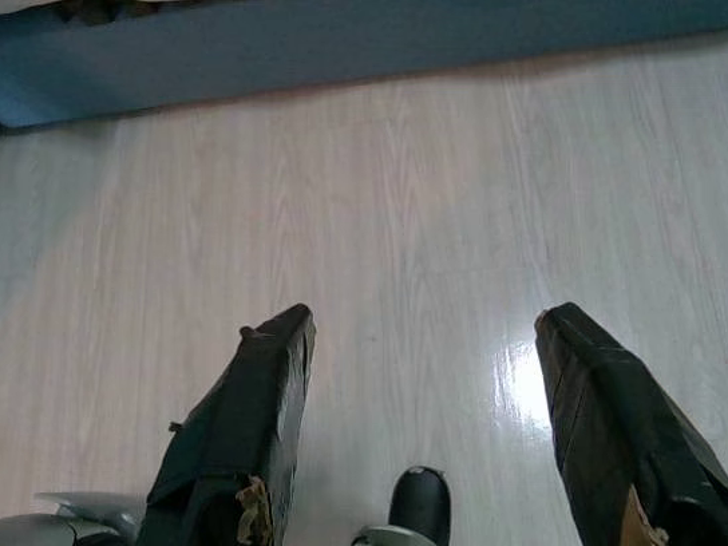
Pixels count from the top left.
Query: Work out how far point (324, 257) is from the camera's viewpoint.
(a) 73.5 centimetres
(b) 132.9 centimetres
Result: a
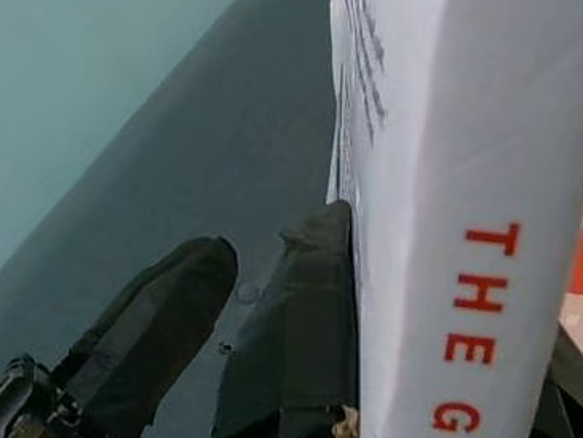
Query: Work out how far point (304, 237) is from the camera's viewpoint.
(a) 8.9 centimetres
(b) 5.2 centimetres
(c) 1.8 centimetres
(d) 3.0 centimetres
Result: a
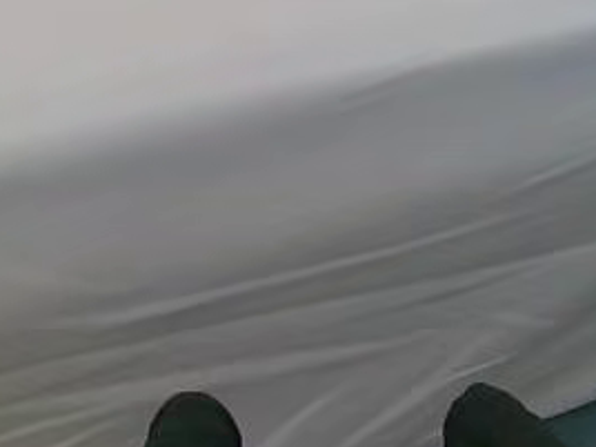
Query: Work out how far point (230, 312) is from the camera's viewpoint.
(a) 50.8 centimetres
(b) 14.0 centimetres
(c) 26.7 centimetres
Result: c
